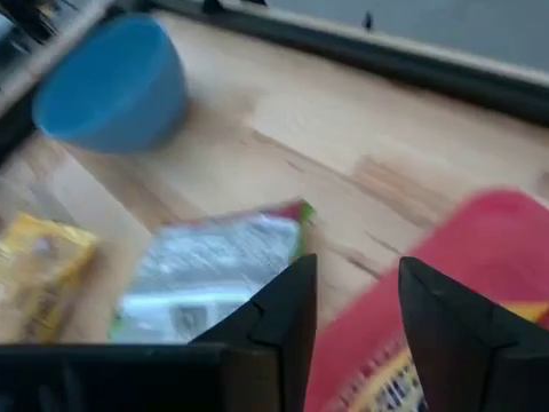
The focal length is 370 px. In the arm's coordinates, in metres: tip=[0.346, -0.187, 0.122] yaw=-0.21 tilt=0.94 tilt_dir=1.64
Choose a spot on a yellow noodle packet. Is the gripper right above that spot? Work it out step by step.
Yellow noodle packet: at (25, 279)
Spot straight below the gripper: (422, 349)
Error right in the image ≈ -0.306 m
Error up in the image ≈ 0.062 m
Image right, in the arm's axes = (cos(yaw), sin(yaw)) = (cos(-0.21), sin(-0.21)) = (0.978, -0.208)
Image up, in the arm's axes = (-sin(yaw), cos(yaw)) = (0.208, 0.978)
Move = error right * image right + error up * image up = -0.306 * (0.978, -0.208) + 0.062 * (0.208, 0.978) = (-0.286, 0.124) m
Goal = tip + move = (0.346, -0.187) + (-0.286, 0.124) = (0.060, -0.063) m
Length of the move = sqrt((-0.286)^2 + 0.124^2) = 0.312 m
Lined up (within 0.02 m)? 0.312 >= 0.02, so no
